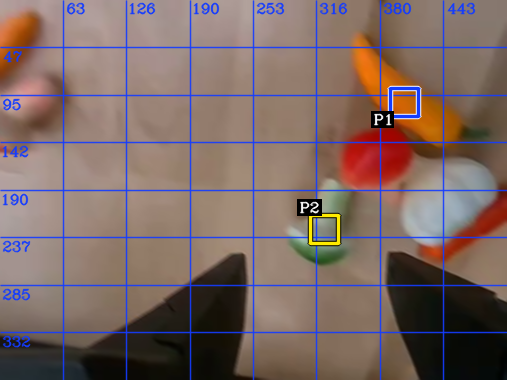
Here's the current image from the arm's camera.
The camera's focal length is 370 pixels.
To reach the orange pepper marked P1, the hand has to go right.
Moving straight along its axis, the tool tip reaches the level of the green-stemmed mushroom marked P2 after 4.5 cm.
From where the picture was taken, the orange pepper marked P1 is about 13.3 cm away.
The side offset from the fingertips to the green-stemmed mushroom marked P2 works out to 0.8 cm to the right.
